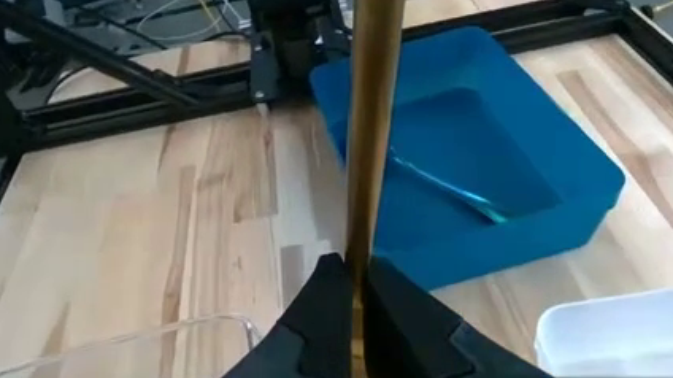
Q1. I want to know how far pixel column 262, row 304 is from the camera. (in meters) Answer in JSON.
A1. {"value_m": 0.414}

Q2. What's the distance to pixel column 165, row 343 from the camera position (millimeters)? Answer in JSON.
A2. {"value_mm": 400}

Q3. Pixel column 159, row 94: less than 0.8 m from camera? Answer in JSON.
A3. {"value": true}

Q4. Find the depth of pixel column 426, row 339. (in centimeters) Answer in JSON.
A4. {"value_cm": 7.0}

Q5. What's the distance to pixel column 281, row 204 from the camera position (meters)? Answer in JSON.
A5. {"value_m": 0.490}

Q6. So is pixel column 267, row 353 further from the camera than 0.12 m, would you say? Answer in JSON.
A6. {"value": false}

